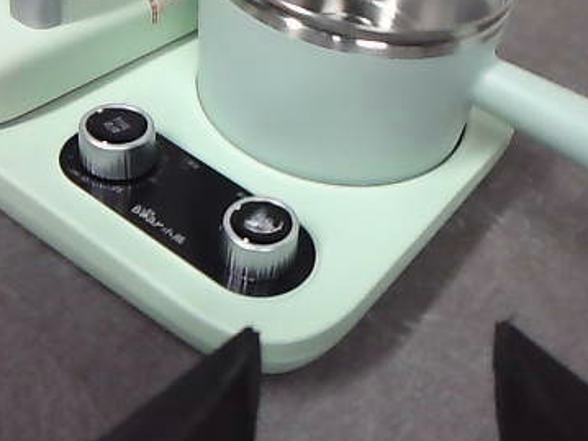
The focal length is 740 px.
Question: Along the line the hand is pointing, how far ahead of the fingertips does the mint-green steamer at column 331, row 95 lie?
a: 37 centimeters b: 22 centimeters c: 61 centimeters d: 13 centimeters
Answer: b

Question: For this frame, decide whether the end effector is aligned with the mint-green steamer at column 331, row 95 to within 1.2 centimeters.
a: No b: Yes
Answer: a

